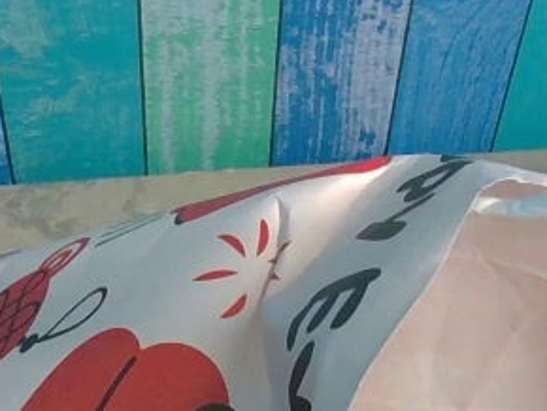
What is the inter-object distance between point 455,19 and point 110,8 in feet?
0.804

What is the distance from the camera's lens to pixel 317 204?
5.74 inches

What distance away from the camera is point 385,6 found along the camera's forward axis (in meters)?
0.522

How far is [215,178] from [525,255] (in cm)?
40.2

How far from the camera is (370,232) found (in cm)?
13.0

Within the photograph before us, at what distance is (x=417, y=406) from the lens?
15.7 cm

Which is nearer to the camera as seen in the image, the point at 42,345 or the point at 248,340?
the point at 248,340

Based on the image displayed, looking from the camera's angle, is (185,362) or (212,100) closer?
(185,362)

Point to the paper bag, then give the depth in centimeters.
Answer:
(72, 400), 14.9 centimeters

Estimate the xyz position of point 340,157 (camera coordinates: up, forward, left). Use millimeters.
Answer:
(38, 588, -54)

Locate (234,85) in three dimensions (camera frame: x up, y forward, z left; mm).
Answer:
(85, 532, 27)

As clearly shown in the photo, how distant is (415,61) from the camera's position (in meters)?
0.552

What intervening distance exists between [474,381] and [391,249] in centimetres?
5.5

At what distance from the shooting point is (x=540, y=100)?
1.959 ft

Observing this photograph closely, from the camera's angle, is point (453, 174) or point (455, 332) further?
point (455, 332)

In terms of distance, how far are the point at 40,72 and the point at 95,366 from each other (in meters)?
0.384

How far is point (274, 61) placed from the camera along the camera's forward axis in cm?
52.8

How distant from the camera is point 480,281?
0.153 metres
